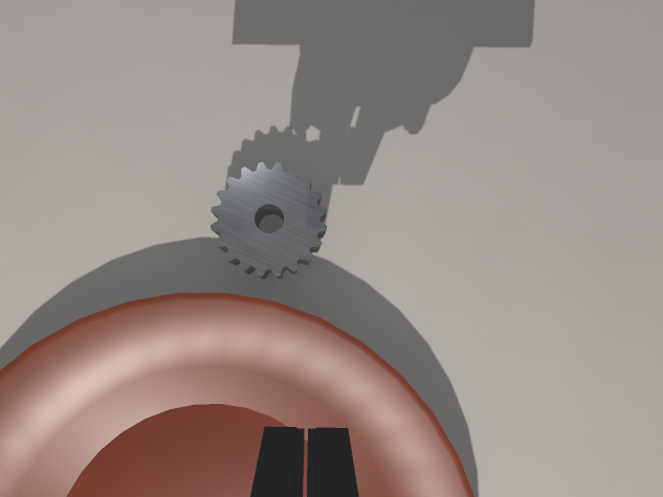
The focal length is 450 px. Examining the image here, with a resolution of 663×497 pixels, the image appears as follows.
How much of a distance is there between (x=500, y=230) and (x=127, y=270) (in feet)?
0.56

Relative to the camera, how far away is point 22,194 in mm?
197

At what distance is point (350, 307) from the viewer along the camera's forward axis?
8.02 inches

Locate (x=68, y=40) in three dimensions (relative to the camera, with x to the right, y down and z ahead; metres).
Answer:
(-0.123, -0.098, 0.207)

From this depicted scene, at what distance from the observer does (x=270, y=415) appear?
192mm

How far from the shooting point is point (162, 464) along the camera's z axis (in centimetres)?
18.6

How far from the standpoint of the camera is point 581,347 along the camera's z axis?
0.21 meters

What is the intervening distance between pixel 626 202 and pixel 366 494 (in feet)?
0.59

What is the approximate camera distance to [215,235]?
0.20 metres

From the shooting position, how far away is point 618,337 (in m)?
0.21

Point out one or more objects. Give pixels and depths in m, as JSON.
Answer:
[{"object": "gear", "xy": [261, 203], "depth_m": 0.183}]

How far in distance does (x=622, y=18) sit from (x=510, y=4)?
0.06 metres

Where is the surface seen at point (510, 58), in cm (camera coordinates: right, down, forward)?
(8.7, -9.3, 22.4)

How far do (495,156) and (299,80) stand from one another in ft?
0.33

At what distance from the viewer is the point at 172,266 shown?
199mm
